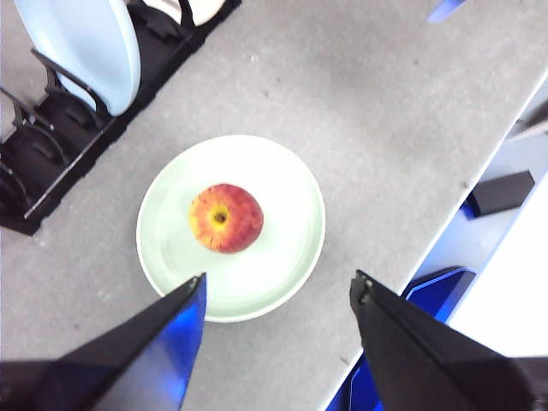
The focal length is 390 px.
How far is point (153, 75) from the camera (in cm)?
49.0
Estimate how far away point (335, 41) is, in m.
0.497
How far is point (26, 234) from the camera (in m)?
0.455
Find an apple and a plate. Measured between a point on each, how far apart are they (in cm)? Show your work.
Apple: at (227, 218), depth: about 37.7 cm
Plate: at (282, 257), depth: about 41.2 cm
Gap in the image plane: about 6.9 cm
Depth gap = 41.2 - 37.7 = 3.5 cm
Straight-line distance = sqrt(gap in the image plane^2 + depth gap^2) = sqrt(6.9^2 + 3.5^2) = 7.7 cm
